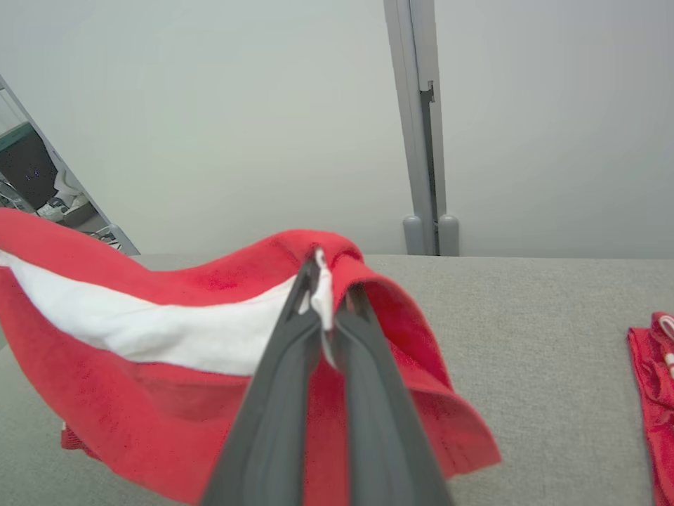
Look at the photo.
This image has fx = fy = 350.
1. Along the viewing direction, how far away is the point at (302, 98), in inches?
Estimated at 24.7 in.
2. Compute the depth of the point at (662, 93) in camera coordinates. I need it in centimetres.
About 45.9 cm from the camera.
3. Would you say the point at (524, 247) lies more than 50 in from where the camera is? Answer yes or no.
No
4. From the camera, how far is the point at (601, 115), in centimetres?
50.1 cm.
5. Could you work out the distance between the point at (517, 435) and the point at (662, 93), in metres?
Roughly 0.515 m in a straight line.
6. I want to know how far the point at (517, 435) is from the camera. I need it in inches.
Somewhere near 10.1 in.
